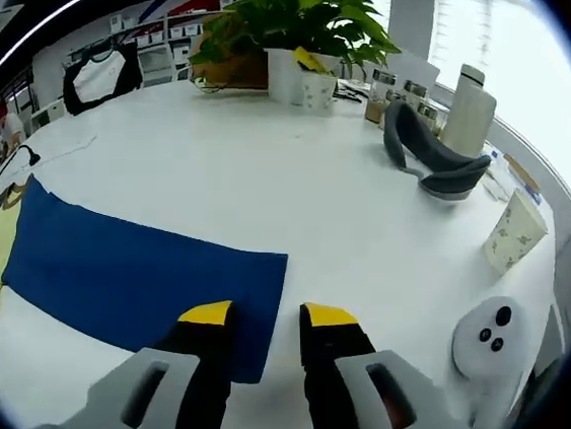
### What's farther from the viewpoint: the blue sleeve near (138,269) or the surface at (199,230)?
The surface at (199,230)

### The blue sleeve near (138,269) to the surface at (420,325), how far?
~20.7 cm

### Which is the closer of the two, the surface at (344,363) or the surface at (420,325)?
The surface at (344,363)

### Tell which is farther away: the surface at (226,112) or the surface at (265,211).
The surface at (226,112)

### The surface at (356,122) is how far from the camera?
~39.5 cm

